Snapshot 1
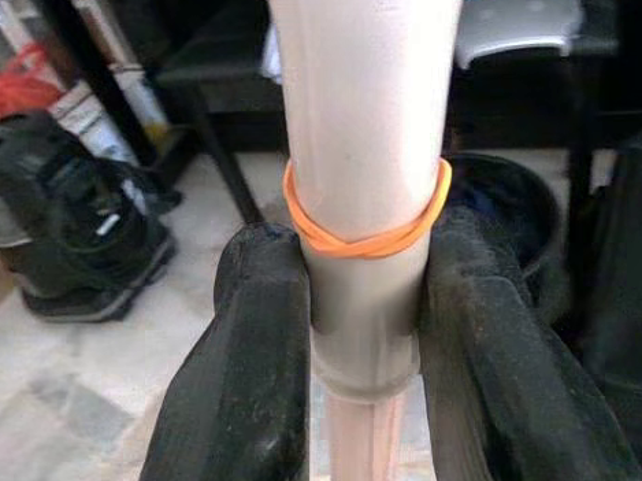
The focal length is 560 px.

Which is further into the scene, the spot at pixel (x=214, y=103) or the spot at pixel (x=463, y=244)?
The spot at pixel (x=214, y=103)
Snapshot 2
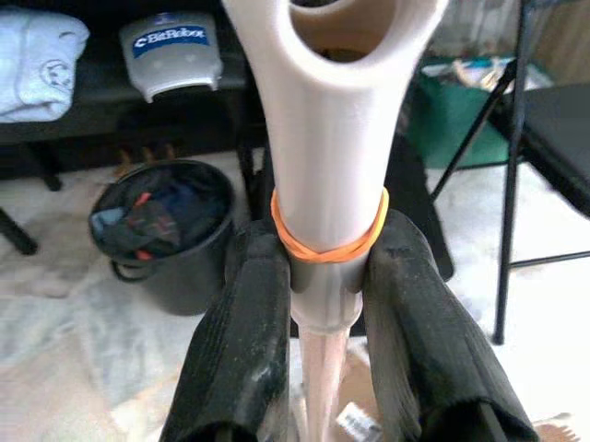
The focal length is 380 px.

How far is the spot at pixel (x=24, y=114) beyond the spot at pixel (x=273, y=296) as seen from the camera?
566 millimeters
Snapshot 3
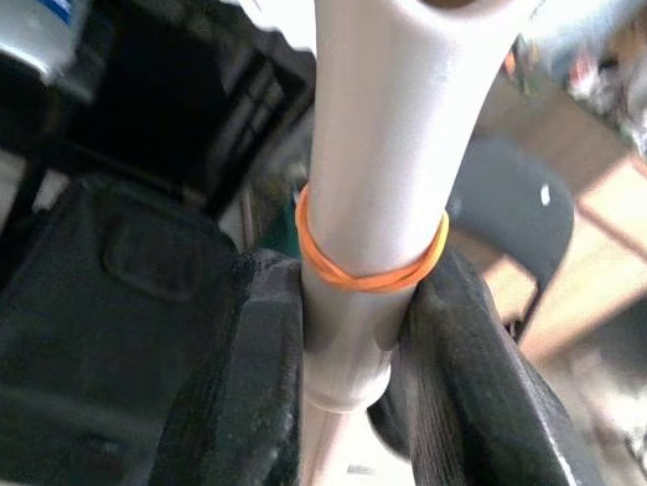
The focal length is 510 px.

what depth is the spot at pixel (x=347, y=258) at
73 millimeters
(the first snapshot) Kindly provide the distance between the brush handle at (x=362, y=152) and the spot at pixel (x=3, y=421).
1215 millimeters
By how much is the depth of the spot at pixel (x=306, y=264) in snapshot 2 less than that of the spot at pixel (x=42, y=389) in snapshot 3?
505 millimeters
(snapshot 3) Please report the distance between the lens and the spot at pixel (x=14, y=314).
625 millimeters
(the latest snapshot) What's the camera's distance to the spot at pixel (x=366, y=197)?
66 millimeters
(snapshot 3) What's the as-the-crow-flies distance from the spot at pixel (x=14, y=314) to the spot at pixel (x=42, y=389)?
110 millimeters
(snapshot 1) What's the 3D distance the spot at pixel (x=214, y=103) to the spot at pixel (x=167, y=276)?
450 millimeters
